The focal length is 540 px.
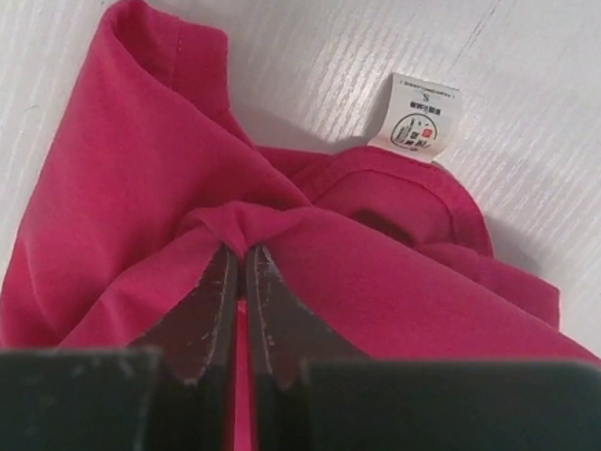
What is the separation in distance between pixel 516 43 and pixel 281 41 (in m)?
0.08

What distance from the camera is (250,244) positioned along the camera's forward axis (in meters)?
0.14

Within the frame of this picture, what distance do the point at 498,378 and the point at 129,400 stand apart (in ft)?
0.07

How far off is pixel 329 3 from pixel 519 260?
0.407ft

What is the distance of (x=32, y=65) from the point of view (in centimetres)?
17.3

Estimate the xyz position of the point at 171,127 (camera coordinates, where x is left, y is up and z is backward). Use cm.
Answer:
(3.9, 2.9, -15.6)

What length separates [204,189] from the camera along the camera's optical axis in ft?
0.53

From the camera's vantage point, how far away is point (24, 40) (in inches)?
6.65

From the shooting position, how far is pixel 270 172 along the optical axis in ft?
0.54

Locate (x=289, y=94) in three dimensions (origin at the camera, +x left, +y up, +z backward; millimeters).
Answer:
(4, 45, -183)

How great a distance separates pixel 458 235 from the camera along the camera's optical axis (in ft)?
0.66

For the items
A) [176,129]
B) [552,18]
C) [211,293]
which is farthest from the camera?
[552,18]

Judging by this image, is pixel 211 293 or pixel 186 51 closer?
pixel 211 293

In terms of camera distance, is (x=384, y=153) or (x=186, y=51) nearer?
(x=186, y=51)

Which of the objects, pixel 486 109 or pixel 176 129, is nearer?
pixel 176 129

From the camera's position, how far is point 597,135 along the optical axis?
19.8cm

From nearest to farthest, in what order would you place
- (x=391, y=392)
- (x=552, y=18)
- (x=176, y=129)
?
(x=391, y=392) → (x=176, y=129) → (x=552, y=18)

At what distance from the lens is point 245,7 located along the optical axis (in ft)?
0.56

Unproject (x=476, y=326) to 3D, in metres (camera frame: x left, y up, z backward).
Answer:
(-0.049, -0.028, -0.158)

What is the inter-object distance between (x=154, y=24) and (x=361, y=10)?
0.218 ft

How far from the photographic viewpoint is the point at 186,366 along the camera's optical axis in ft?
0.23

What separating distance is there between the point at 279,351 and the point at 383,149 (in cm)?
12.8

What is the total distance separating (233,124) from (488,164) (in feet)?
0.31
